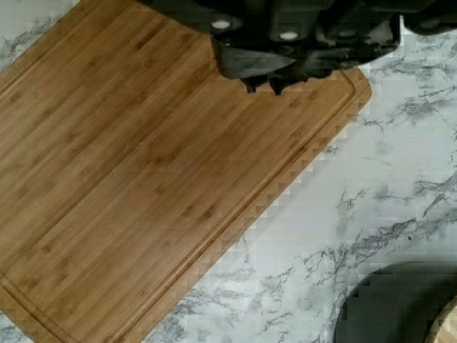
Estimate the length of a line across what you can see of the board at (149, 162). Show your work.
Actual size ≈ 29.6 cm
Edge pixels: (29, 49), (233, 242)
Size in pixels = √((233 − 29)² + (242 − 49)²) = 281 px
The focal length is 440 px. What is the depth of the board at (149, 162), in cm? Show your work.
Depth = focal length × actual size ÷ size in pixels = 440 × 29.6 ÷ 281 = 46.3 cm
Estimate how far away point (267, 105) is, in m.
0.45
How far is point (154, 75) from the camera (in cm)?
45.7
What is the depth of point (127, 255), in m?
0.42
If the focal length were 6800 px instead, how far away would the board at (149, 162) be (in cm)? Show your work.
Depth = focal length × actual size ÷ size in pixels = 6800 × 29.6 ÷ 281 = 716.3 cm
